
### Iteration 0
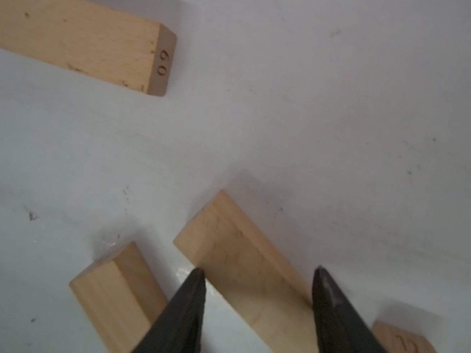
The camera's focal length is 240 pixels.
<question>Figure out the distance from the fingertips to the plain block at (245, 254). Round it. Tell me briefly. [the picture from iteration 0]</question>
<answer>I'd put it at 1 cm.</answer>

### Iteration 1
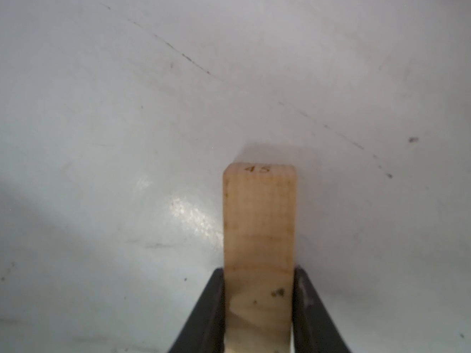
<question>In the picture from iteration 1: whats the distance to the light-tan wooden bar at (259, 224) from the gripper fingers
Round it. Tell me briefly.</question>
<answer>Distance is 3 cm.</answer>
